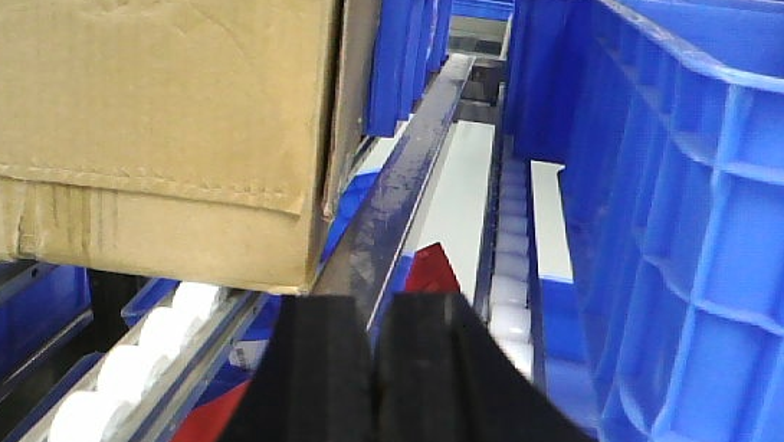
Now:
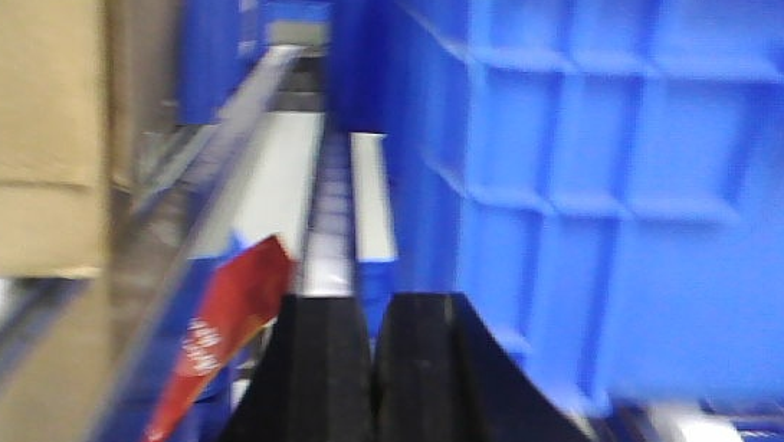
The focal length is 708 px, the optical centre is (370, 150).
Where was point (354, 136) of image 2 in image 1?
[535, 166]
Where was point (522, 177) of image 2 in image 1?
[755, 295]
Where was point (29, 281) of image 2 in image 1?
[237, 290]
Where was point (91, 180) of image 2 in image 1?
[304, 210]
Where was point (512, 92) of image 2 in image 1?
[756, 202]
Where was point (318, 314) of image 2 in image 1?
on the gripper
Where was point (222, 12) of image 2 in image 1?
[414, 31]
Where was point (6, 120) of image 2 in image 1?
[236, 150]
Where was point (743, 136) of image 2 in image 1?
out of view
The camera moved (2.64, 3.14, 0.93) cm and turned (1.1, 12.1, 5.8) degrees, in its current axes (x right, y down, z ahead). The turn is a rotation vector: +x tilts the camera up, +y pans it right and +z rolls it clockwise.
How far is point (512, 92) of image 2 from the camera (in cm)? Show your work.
In image 1: (756, 202)
Lens distortion: small
Without the rotation = (756, 202) rotated by (-1.1, -12.1, -5.8) degrees = (584, 182)
Parallax in y = 182 - 92 = 90 px
Pixels from centre = 182 - 150 = 32 px
Depth = (focal length * move down - pixels from centre * move ahead) / parallax = (708 * 3.14 - 32 * 0.93) / 90 = (2223.12 - 29.76) / 90 = 2193.36 / 90 = 24.4 cm
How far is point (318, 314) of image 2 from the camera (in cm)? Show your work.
In image 1: it moves with the camera, so can't triangulate
Depth by eye ≈ 10.1 cm
